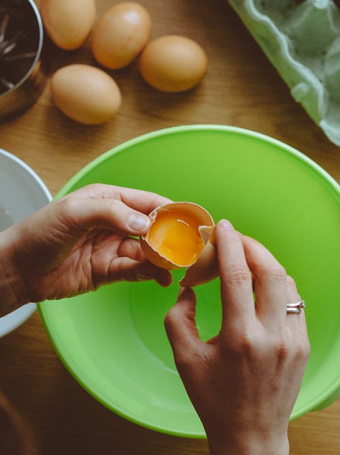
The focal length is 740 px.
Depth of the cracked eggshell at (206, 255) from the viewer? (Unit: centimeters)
46.5
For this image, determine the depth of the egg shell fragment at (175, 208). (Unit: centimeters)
49.0
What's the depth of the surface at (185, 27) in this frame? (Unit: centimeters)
61.4
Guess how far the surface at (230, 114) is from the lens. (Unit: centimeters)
61.0
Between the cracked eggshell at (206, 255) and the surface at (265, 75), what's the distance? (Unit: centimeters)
21.0
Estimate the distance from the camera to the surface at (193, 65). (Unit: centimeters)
58.2
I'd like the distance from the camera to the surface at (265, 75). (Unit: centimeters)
61.0
